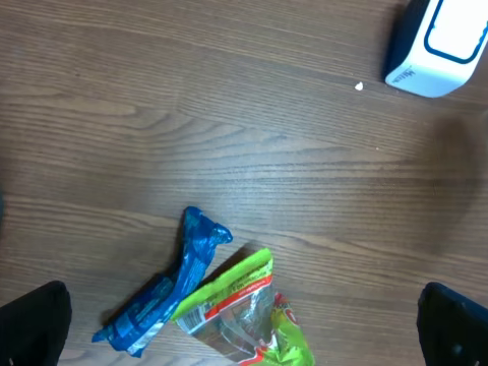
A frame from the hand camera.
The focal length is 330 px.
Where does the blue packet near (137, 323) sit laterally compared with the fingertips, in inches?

Approximately 4.2 in to the left.

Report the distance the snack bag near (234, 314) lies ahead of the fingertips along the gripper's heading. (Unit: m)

0.179 m.

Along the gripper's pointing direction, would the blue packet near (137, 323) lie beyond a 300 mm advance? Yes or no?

no

